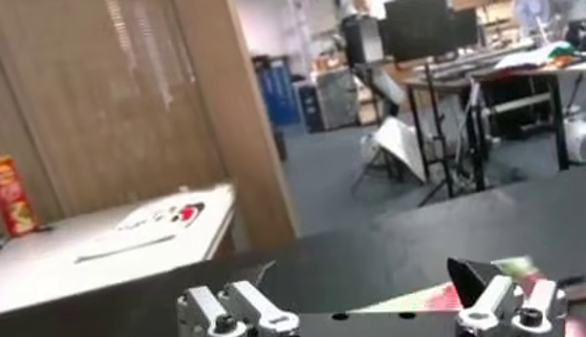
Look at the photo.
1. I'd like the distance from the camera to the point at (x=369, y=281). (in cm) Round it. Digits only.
53
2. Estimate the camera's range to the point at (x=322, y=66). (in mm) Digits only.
6637
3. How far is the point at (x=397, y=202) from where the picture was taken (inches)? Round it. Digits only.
121
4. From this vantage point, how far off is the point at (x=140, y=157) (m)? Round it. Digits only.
1.50
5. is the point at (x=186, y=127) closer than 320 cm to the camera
Yes
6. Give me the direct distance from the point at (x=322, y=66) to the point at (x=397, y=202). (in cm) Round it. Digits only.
395
